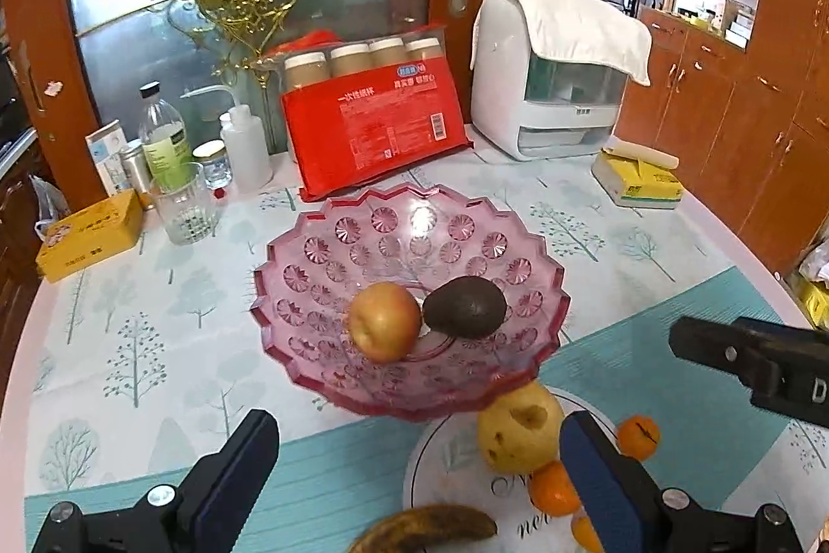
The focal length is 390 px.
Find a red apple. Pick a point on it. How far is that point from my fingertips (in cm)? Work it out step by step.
Where the fingertips would meet: at (413, 412), depth ≈ 13.1 cm
Red apple: at (382, 322), depth ≈ 32.8 cm
Ahead = object depth - fingertip depth = 32.8 - 13.1 = 19.7 cm
Right of the fingertips ≈ -2.6 cm
Down from the fingertips ≈ -2.4 cm
Straight-line distance = √(ahead² + right² + down²) = √(19.7² + (-2.6)² + (-2.4)²) = 20.0 cm
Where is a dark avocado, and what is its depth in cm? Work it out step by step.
Location: (467, 307)
Opposite edges: (424, 301), (505, 312)
Apparent span = √((505 - 424)² + (312 - 301)²) = 82 px
True span ≈ 7.4 cm
Depth = focal length × true span / apparent span = 390 × 7.4 / 82 = 35.2 cm
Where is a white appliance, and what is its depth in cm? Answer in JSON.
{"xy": [539, 108], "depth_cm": 51.9}
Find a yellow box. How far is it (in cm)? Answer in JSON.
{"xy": [104, 229], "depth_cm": 42.5}
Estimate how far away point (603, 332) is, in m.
0.386
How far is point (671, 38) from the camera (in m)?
1.358
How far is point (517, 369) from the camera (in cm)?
28.1
